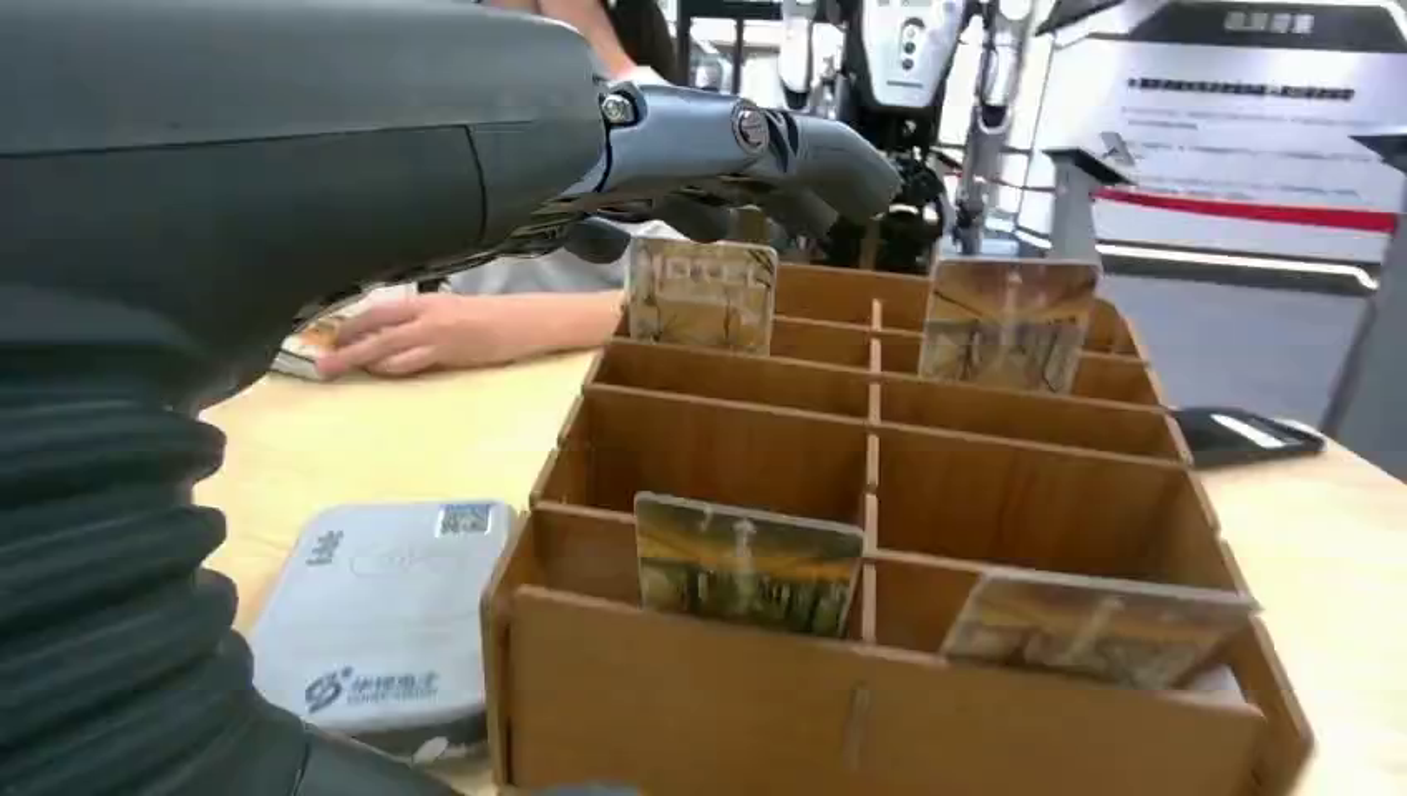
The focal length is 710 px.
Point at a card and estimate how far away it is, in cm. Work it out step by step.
Pixel: (701, 286)
Edge pixels: (628, 287), (773, 300)
Size in the image = √((773 - 628)² + (300 - 287)²) = 146 px
Physical size ≈ 5.3 cm
Depth = focal length × physical size / size in the image = 710 × 5.3 / 146 = 25.8 cm
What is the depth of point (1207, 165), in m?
4.804
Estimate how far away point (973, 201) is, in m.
1.932
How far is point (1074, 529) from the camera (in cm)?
22.7
